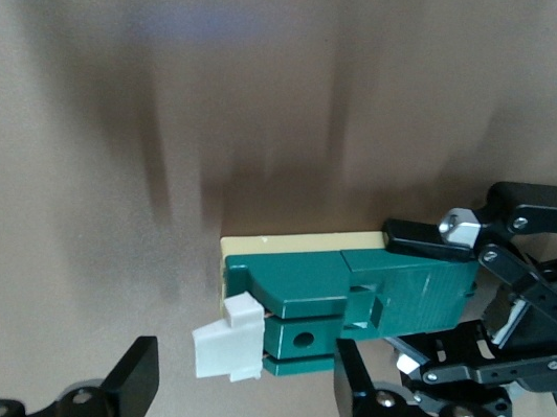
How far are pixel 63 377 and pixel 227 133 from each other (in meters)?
0.152

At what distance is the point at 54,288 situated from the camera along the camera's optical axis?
0.179 m

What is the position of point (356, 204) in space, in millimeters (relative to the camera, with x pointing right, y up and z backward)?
(36, 2, -190)

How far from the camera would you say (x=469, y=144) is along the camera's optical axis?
187 mm

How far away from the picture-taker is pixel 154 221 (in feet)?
0.569

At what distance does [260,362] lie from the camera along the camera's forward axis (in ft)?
0.531

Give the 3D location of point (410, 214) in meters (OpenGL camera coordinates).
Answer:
(0.065, -0.003, -0.199)

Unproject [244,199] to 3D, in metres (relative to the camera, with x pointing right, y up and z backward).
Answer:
(-0.015, 0.004, -0.177)

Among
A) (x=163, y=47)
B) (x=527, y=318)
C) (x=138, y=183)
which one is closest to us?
(x=163, y=47)

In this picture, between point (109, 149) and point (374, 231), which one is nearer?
point (109, 149)

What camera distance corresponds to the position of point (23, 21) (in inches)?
5.14

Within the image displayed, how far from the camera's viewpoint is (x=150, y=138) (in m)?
0.157

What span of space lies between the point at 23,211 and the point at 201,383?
0.130 meters

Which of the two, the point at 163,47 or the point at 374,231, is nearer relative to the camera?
the point at 163,47

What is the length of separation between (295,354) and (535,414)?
263 mm

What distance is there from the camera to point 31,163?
5.98 inches

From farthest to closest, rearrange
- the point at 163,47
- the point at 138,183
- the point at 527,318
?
the point at 527,318 → the point at 138,183 → the point at 163,47

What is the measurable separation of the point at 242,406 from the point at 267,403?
0.050ft

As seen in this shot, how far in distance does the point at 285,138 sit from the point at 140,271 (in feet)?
0.290

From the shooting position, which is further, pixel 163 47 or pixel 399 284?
pixel 399 284

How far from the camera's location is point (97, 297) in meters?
0.185

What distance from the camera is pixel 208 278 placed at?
7.59 inches

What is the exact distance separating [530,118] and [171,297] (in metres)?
0.188
